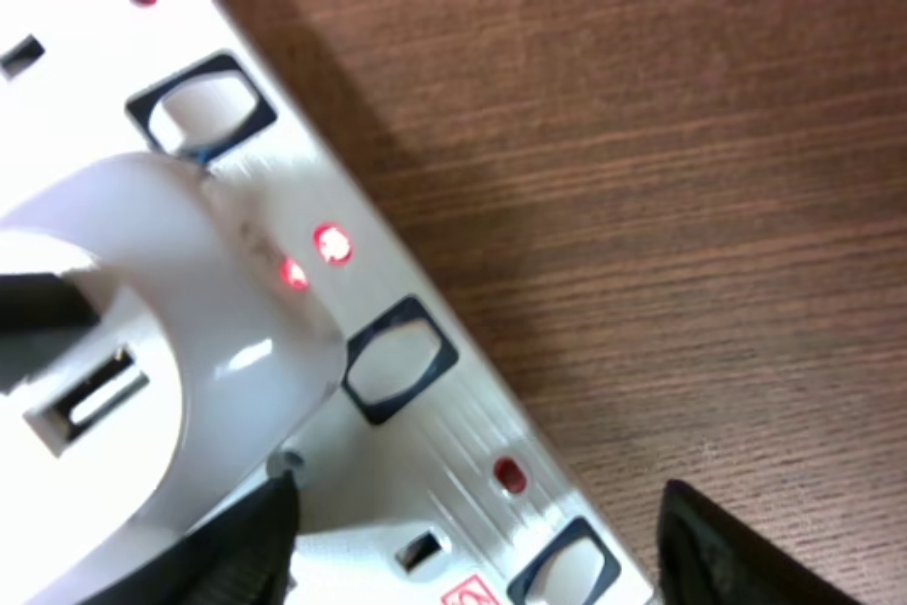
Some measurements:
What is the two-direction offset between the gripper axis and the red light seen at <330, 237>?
26 millimetres left / 42 millimetres up

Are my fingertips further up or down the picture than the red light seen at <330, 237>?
down

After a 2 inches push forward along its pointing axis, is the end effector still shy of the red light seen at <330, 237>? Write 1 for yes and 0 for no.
0

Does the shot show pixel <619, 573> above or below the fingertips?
below

